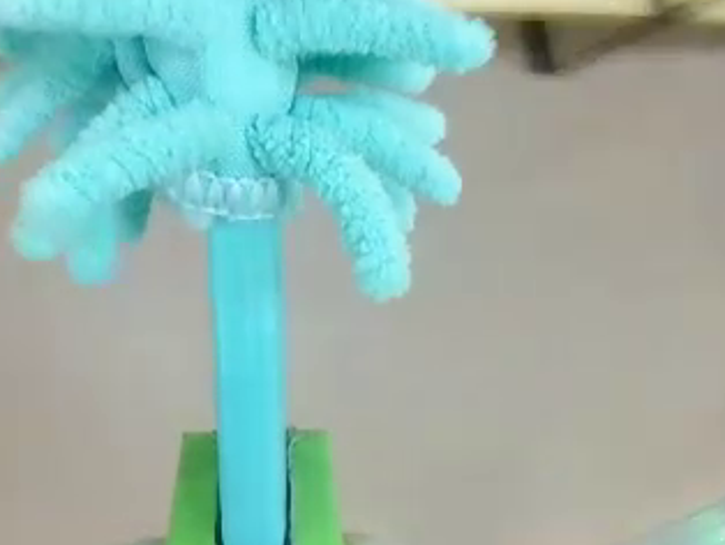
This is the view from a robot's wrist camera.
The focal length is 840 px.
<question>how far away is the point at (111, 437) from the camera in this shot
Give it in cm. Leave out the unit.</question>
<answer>55.2</answer>
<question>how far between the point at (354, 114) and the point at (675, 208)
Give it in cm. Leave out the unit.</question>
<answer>69.9</answer>
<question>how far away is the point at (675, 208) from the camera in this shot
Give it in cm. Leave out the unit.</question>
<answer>73.9</answer>
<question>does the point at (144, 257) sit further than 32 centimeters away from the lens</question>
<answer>yes</answer>
